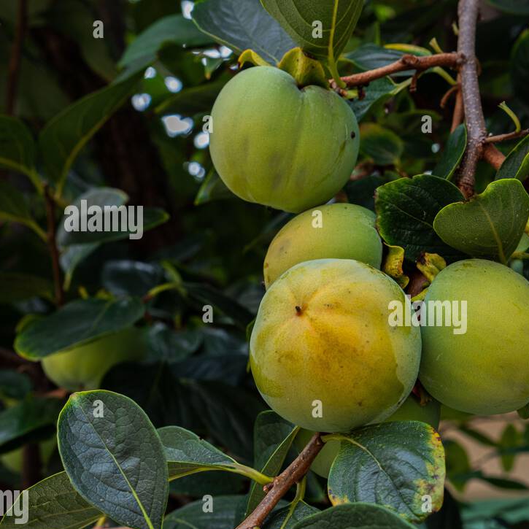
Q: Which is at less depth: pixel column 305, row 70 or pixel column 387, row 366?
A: pixel column 387, row 366
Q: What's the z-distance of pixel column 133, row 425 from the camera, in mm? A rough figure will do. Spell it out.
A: five hundred one millimetres
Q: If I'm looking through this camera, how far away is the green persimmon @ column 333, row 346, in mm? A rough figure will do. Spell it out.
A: four hundred sixty-one millimetres
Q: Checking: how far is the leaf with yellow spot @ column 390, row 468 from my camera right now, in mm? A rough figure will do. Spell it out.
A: four hundred sixty-six millimetres
